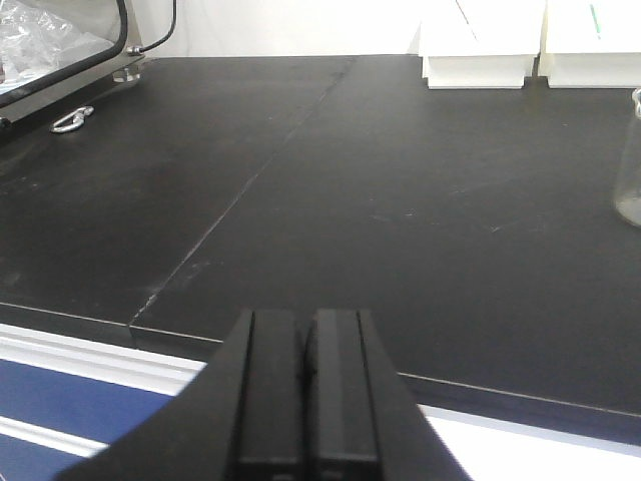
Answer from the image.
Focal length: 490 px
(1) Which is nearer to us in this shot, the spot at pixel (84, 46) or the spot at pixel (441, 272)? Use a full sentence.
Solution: Comparing how far the spot at pixel (84, 46) and the spot at pixel (441, 272) are from the camera, the nearer is the spot at pixel (441, 272).
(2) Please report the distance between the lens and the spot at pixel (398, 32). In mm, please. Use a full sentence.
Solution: The depth of the spot at pixel (398, 32) is 923 mm.
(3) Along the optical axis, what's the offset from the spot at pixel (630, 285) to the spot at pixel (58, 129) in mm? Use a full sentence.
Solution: The camera's distance to the spot at pixel (58, 129) is greater than its distance to the spot at pixel (630, 285) by 394 mm.
